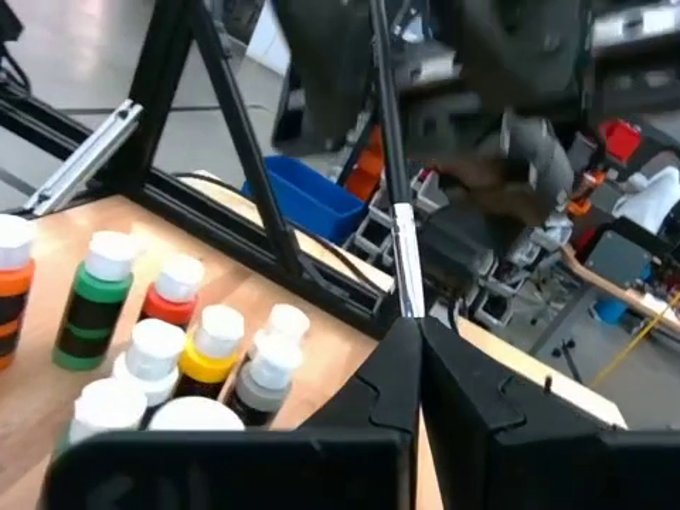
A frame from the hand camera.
Estimate how far from the lens the point at (361, 153) is. -> 96.6 inches from the camera.
Which has the larger depth value, the point at (109, 145) or the point at (284, 143)? -> The point at (109, 145) sits farther back.
Depth check: which is nearer the camera, the point at (81, 213) or the point at (208, 216)? -> I'd say the point at (81, 213).
How far does the point at (573, 462) lie from the point of view of this shot? -> It's 1.4 inches away.
What's the straight distance from the point at (284, 143) over to the point at (81, 213)? -> They're about 13.6 inches apart.
